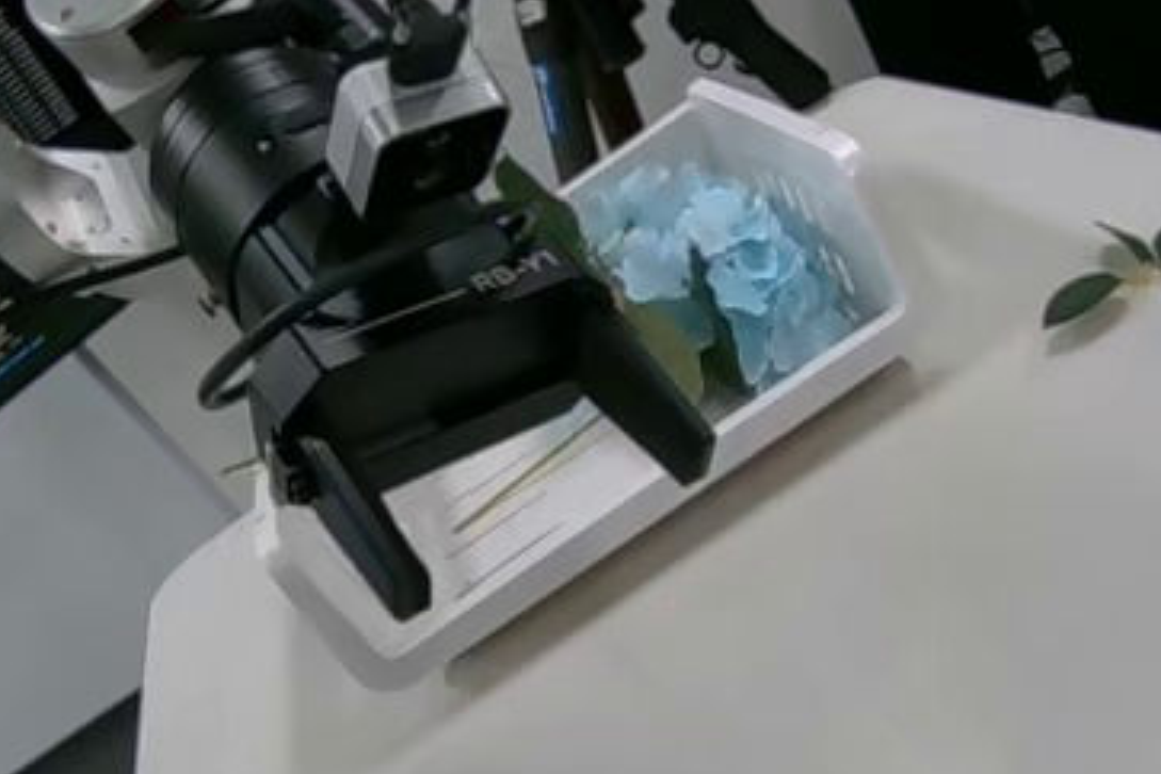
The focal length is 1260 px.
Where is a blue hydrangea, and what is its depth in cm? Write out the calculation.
Location: (775, 292)
Edge pixels: (675, 320), (762, 198)
Span in the image = sqrt((762 - 675)^2 + (320 - 198)^2) = 150 px
Physical span ≈ 8.7 cm
Depth = focal length * physical span / span in the image = 1260 * 8.7 / 150 = 73.1 cm
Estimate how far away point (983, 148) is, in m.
0.817
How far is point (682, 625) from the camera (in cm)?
60.9
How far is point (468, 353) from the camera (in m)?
0.386
